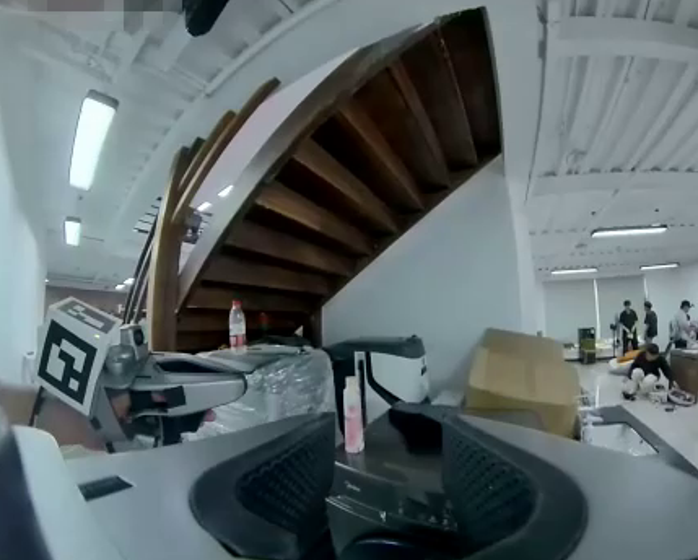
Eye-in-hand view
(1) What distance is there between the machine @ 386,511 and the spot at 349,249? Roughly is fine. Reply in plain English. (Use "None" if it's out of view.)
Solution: Roughly 1.6 meters in a straight line.
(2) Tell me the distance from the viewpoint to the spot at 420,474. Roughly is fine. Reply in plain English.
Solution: Depth: 0.5 meters.
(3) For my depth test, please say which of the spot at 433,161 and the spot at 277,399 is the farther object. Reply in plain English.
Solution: The spot at 433,161 is the farther one.
